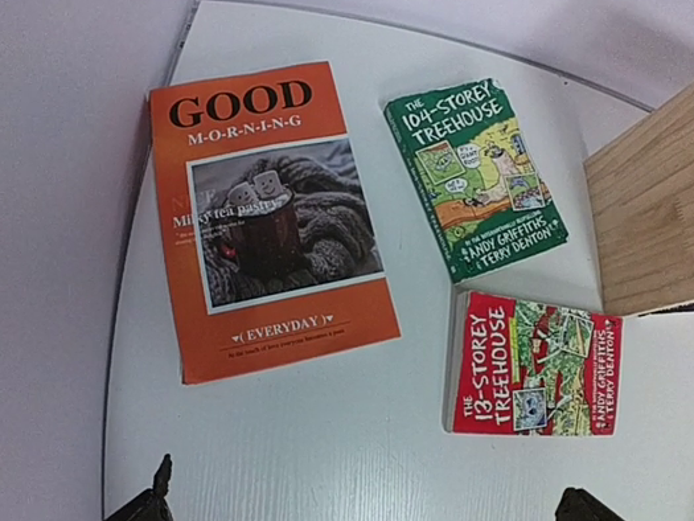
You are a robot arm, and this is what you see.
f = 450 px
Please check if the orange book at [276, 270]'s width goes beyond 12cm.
yes
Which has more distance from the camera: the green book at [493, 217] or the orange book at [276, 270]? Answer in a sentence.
Measured from the camera, the farther of the orange book at [276, 270] and the green book at [493, 217] is the green book.
